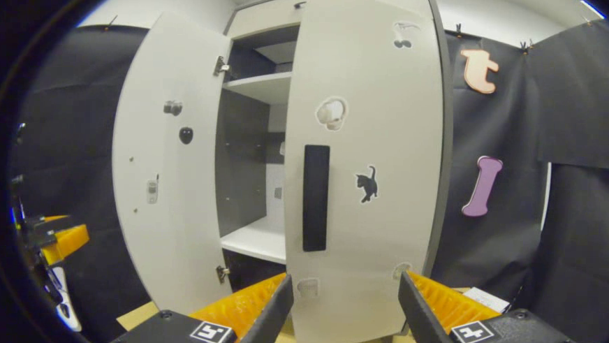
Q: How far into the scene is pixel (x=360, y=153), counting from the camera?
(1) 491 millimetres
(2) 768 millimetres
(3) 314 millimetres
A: 3
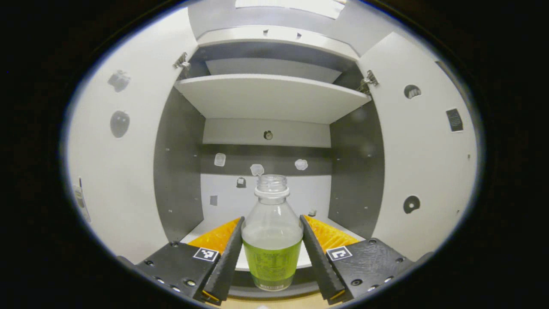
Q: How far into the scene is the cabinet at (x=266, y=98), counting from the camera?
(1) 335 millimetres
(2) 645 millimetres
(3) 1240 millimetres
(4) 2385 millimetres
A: 1
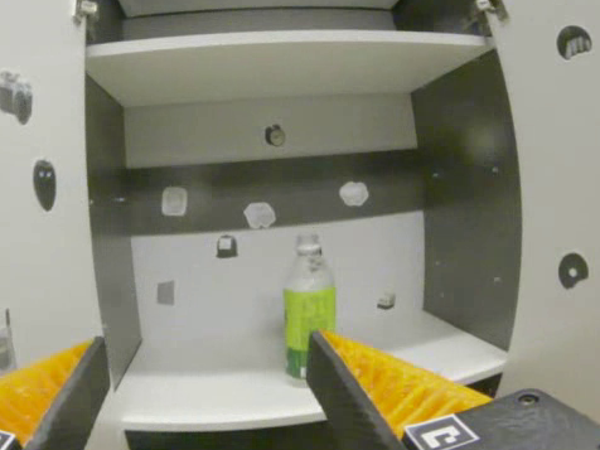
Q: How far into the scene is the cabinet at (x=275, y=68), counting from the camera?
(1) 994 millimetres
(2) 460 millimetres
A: 2
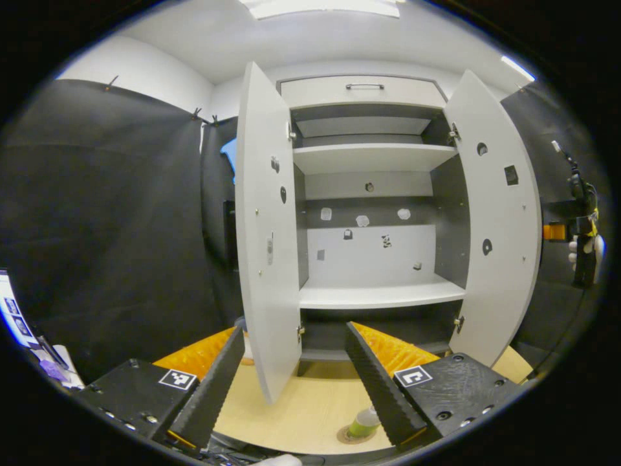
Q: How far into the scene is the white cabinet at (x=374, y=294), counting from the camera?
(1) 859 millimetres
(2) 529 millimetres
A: 2
